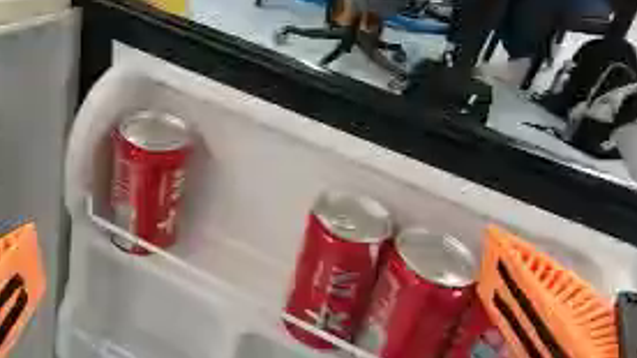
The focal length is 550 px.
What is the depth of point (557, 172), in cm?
34.2
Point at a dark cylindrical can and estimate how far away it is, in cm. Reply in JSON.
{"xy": [349, 225], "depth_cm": 36.7}
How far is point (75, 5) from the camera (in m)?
0.450
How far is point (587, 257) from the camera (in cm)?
33.7
